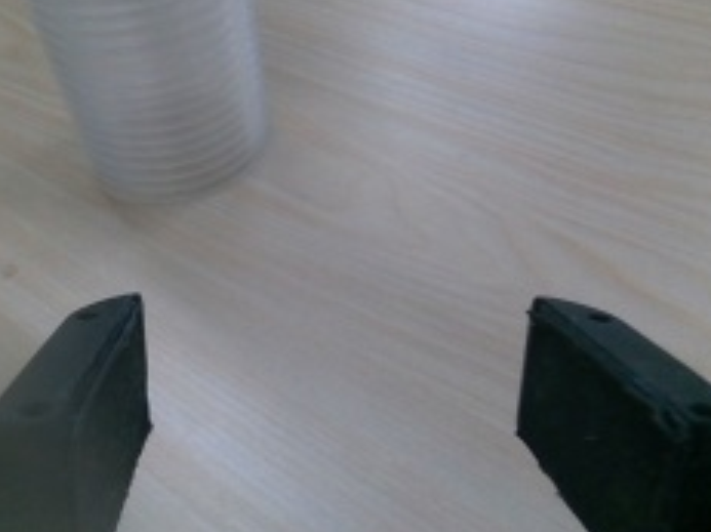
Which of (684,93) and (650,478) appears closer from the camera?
(650,478)

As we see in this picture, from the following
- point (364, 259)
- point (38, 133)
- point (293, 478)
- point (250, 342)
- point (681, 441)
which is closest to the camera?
point (681, 441)

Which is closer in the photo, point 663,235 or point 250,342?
point 250,342

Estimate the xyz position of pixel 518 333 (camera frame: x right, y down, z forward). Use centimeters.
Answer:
(4.4, 1.9, 19.1)

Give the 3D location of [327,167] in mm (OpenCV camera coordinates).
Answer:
(-11, -35, 242)

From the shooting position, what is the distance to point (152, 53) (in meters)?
0.194

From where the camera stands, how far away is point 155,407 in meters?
0.176

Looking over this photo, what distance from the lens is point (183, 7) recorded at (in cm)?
19.1

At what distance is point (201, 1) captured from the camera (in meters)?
0.193

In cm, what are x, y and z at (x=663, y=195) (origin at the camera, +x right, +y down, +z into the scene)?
(9.7, -2.2, 22.8)

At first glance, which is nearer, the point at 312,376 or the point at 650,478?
the point at 650,478

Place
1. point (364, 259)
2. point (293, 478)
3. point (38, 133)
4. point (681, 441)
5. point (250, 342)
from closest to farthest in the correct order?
point (681, 441), point (293, 478), point (250, 342), point (364, 259), point (38, 133)

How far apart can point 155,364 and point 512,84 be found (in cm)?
17.7

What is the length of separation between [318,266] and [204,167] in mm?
55

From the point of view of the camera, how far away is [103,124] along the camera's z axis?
0.213 m

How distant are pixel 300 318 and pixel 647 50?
189 millimetres

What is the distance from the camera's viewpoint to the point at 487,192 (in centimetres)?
23.1

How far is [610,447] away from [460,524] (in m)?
0.080

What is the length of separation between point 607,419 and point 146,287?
0.155 meters

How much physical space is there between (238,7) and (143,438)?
0.498ft

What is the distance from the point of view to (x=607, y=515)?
3.37 inches

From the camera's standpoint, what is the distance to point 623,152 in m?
0.243

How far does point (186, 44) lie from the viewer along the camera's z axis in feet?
0.649
